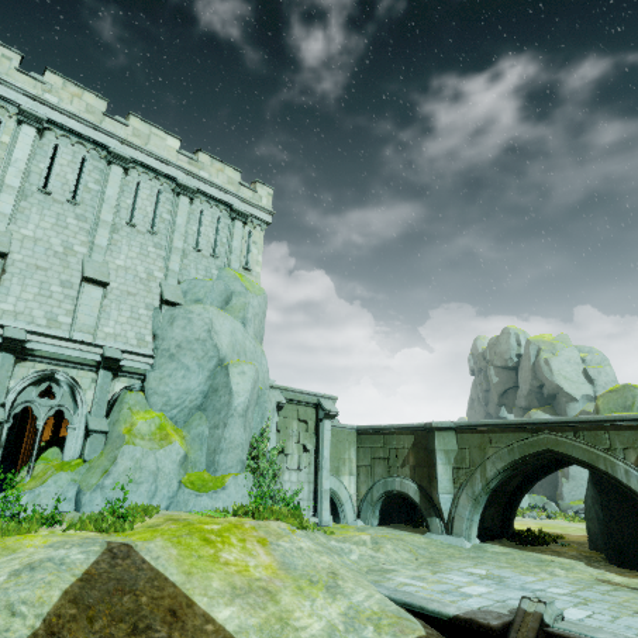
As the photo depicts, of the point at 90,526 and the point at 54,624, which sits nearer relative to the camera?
the point at 54,624

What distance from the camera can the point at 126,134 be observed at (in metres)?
18.9

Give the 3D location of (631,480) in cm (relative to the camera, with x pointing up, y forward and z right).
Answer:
(-540, 1629, 1043)

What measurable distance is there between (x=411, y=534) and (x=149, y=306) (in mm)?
15378

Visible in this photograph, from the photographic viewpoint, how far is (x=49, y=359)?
14.9 m

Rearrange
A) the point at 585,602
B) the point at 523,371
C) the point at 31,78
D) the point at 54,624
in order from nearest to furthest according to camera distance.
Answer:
1. the point at 54,624
2. the point at 585,602
3. the point at 31,78
4. the point at 523,371

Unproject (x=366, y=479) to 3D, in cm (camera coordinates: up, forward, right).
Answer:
(-828, 2405, 237)

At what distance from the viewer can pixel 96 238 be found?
17.0 m

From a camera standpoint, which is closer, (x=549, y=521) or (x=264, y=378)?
(x=264, y=378)

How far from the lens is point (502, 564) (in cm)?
1604

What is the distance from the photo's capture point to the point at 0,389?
44.5 feet

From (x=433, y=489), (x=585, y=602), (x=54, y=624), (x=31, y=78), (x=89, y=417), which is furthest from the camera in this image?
(x=433, y=489)

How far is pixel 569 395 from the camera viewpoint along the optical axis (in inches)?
1900

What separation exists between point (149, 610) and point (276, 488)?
12373mm

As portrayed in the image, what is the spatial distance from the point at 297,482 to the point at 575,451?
37.4ft

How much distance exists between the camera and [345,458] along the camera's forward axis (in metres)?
24.3

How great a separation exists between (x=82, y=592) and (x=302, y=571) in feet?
16.7

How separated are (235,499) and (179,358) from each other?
556 cm

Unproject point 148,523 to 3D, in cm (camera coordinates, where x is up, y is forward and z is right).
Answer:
(-565, 1245, -478)

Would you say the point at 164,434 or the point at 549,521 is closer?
the point at 164,434

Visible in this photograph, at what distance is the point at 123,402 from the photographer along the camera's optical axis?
16.1 m

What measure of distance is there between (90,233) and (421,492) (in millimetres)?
18347

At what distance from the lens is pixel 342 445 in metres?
24.3
